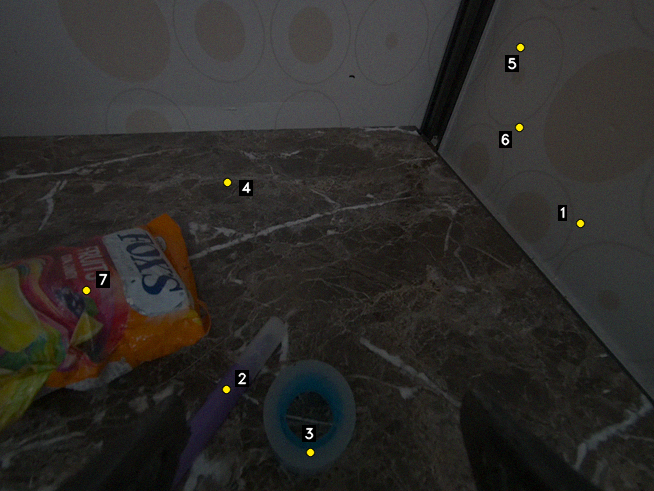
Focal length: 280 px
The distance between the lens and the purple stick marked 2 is 16.1 centimeters.
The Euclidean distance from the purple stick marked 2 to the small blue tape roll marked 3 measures 5.7 centimeters.
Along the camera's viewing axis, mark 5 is 33.4 centimeters out.
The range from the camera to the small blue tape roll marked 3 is 14.0 centimeters.
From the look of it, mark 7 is 15.0 centimeters from the camera.
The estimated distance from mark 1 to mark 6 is 12.5 centimeters.
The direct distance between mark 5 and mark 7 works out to 46.5 centimeters.
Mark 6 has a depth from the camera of 34.4 centimeters.
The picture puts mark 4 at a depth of 30.5 centimeters.
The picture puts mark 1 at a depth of 29.0 centimeters.
